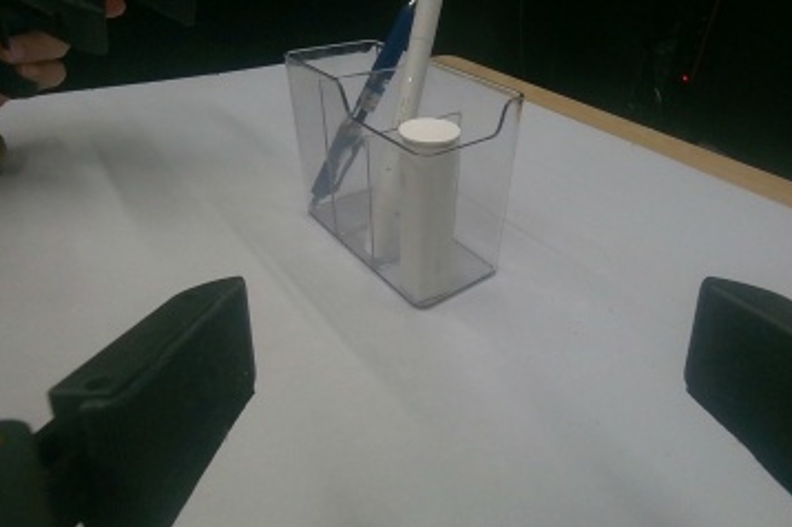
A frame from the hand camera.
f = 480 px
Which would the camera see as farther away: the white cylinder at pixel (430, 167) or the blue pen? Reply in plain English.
Looking at the white cylinder at pixel (430, 167) and the blue pen, the one further back is the blue pen.
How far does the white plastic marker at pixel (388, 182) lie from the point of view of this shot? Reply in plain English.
The estimated depth of the white plastic marker at pixel (388, 182) from the camera is 22.2 centimetres.
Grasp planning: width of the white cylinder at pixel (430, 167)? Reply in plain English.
The estimated width of the white cylinder at pixel (430, 167) is 2.5 centimetres.
